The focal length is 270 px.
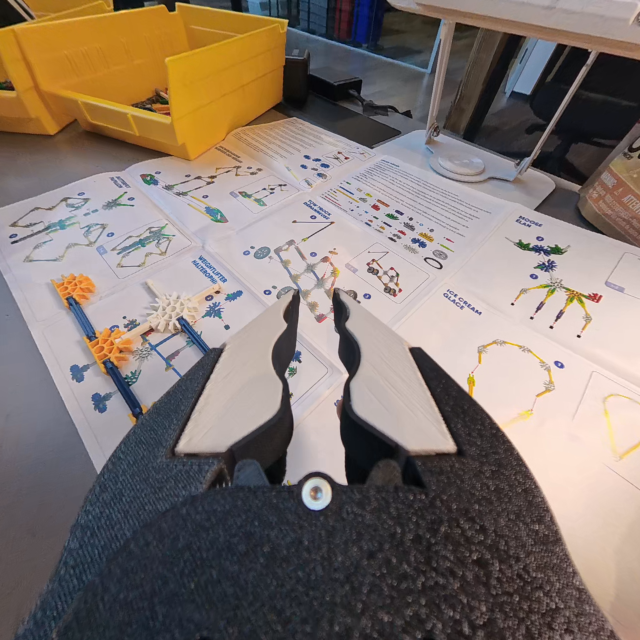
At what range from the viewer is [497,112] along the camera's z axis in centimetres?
249.1

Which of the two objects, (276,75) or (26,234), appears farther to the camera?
(276,75)

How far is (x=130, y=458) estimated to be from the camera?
0.06 m

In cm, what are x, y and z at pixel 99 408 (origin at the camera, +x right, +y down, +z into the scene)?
(-14.1, 5.7, 17.2)

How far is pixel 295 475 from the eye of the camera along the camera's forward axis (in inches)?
6.15

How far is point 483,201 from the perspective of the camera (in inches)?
12.34

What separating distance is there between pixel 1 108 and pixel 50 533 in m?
0.50

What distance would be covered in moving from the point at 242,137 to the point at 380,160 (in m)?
0.20

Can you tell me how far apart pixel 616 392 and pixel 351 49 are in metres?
5.09

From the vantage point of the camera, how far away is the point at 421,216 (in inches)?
12.13

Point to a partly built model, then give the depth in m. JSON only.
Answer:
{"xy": [138, 332], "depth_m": 0.201}

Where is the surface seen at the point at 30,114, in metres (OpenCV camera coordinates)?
(-0.368, -0.261, 0.341)

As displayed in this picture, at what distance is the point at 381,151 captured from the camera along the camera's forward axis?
399 millimetres

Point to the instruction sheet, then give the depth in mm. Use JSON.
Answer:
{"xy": [450, 339], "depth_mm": 213}

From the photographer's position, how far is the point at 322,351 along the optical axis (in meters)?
0.20

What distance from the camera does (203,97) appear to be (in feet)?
1.08

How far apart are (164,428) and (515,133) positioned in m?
3.16

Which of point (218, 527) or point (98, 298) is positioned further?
point (98, 298)

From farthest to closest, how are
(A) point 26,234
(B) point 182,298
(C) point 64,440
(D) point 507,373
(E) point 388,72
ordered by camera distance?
(E) point 388,72, (A) point 26,234, (B) point 182,298, (D) point 507,373, (C) point 64,440
